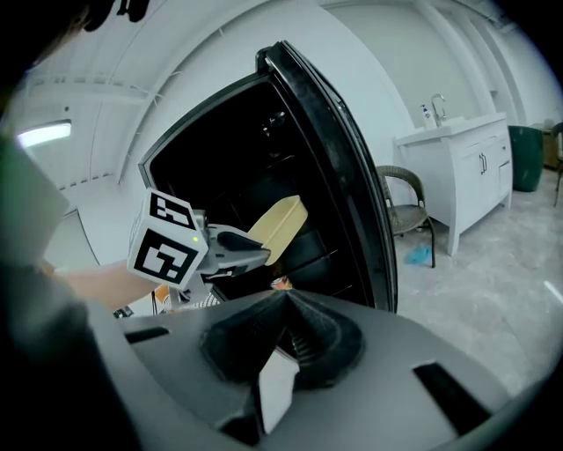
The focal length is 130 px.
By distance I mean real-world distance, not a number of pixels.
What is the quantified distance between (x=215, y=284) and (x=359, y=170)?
14.30 inches

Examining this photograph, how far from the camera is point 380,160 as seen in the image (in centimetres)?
82.9

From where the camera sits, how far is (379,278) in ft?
0.77

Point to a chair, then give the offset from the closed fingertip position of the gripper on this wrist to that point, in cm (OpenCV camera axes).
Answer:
(402, 211), offset (75.5, -13.7, 57.1)

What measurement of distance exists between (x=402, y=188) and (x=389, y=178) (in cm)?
14.5

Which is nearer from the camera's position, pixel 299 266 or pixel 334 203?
pixel 334 203

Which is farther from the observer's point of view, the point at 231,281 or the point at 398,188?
the point at 398,188

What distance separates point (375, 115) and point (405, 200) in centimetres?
69.5

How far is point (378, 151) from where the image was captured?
808mm

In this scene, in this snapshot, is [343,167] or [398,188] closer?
[343,167]

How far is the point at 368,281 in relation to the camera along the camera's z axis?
0.26 metres

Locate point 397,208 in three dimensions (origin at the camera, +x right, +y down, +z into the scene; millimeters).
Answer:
(772, -115, 747)

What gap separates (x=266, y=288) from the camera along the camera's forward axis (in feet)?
1.34

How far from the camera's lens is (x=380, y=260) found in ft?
0.71

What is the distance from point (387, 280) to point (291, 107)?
378 mm

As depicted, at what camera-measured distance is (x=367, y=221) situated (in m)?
0.20

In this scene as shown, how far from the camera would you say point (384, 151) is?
79.3cm

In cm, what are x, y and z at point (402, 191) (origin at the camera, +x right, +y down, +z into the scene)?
(93.1, -26.5, 82.9)
